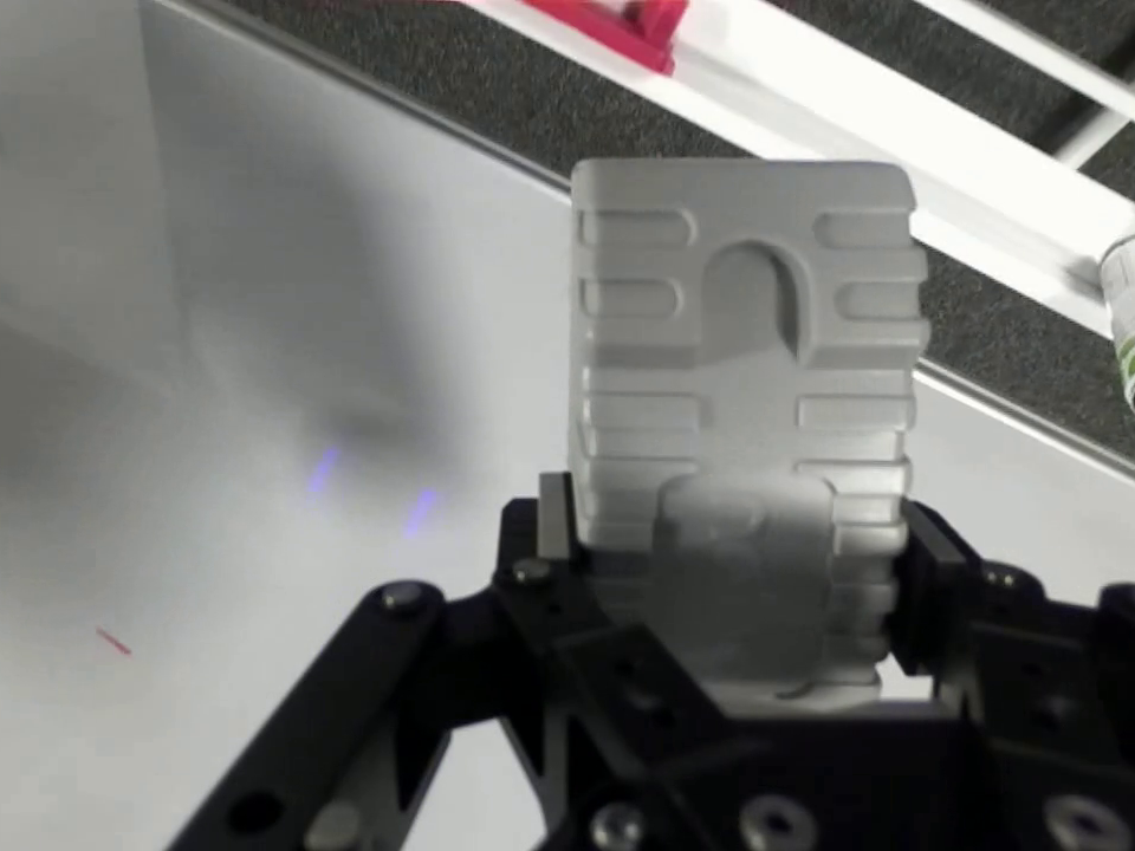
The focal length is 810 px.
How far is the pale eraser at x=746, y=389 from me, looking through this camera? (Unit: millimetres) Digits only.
134
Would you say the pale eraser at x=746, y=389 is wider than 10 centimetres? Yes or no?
No.
